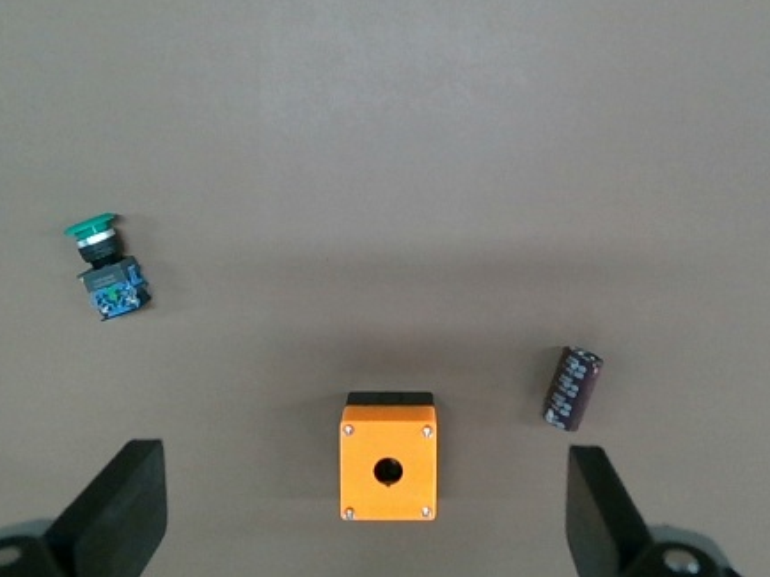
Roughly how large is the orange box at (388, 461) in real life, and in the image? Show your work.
Real span ≈ 9.3 cm
Endpoints: (388, 393), (388, 519)
Span in the image = 519 − 393 = 126 px
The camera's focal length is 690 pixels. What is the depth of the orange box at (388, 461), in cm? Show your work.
Depth = focal length × real span ÷ span in the image = 690 × 9.3 ÷ 126 = 50.9 cm
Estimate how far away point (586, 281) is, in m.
0.558
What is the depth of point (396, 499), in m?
0.517
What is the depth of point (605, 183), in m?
0.549
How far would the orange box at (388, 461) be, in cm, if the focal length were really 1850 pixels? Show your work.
Depth = focal length × real span ÷ span in the image = 1850 × 9.3 ÷ 126 = 136.5 cm
